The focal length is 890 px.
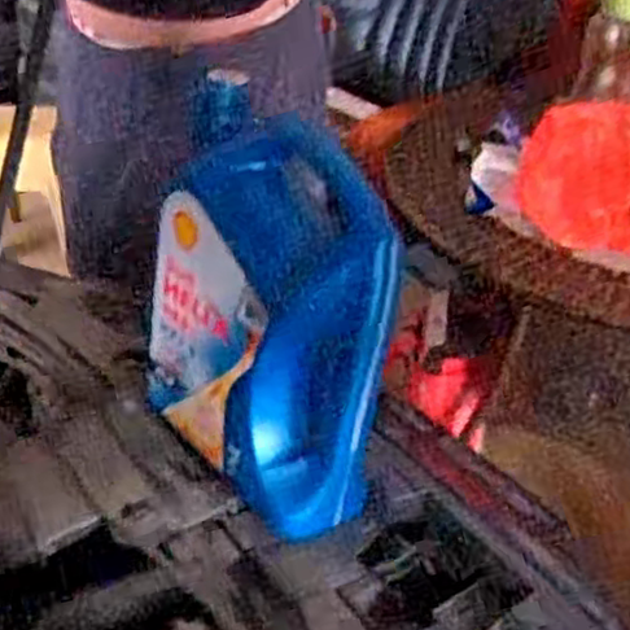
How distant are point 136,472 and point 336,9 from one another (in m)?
1.757

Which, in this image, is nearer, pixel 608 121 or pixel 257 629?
pixel 257 629

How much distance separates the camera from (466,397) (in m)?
1.638

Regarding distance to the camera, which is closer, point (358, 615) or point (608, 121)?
point (358, 615)

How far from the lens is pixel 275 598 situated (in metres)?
0.663

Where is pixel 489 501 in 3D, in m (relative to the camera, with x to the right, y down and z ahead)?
(0.151, 0.164, 0.790)

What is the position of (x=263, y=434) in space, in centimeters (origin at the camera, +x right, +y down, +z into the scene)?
(-4.2, 9.6, 70.7)

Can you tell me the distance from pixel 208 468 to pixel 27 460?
0.155 m

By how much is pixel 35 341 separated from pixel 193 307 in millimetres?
264

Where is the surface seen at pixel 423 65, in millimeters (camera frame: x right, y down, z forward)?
(236, -558, 2132)

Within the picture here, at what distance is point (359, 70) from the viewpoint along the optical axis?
88.90 inches

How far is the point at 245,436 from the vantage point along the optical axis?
713 mm

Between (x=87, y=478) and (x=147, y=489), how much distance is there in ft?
0.171

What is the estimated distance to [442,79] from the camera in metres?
2.111

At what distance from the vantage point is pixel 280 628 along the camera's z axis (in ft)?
2.099

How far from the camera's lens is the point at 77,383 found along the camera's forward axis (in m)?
0.862

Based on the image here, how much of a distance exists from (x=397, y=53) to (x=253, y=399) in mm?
1691

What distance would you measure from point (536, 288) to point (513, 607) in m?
0.569

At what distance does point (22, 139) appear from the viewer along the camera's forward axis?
8.464 ft

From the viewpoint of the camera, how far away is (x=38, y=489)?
71.1 cm
